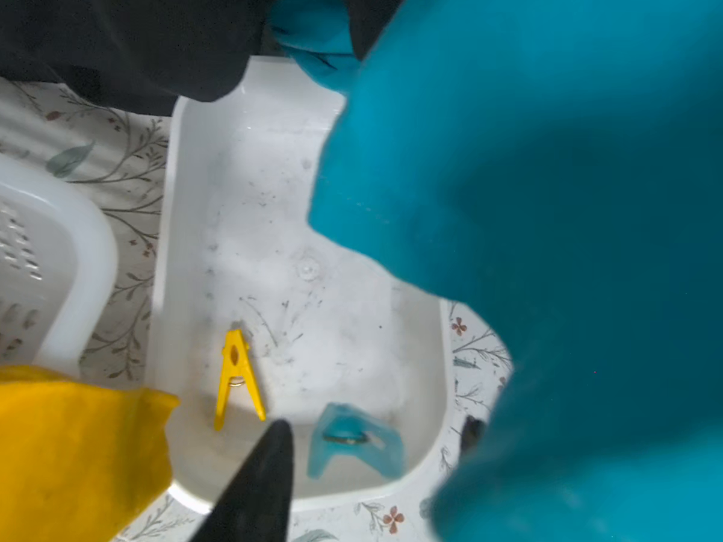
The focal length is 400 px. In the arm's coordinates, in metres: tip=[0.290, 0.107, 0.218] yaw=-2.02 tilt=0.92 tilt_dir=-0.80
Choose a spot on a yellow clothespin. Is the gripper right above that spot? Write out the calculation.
Yellow clothespin: pixel (237, 381)
Where the gripper would land: (258, 407)
Offset right in the picture ≈ -0.015 m
Offset up in the picture ≈ 0.014 m
Picture right, in the arm's axes = (cos(yaw), sin(yaw)) = (cos(-2.02), sin(-2.02)) = (-0.434, -0.901)
Picture up, in the arm's axes = (-sin(yaw), cos(yaw)) = (0.901, -0.434)
Move = offset right * picture right + offset up * picture up = -0.015 * (-0.434, -0.901) + 0.014 * (0.901, -0.434) = (0.019, 0.007) m
Goal = tip + move = (0.290, 0.107) + (0.019, 0.007) = (0.309, 0.114) m
Length of the move = sqrt(0.019^2 + 0.007^2) = 0.02025 m
Lined up (within 0.02 m)? 0.02025 >= 0.02, so no
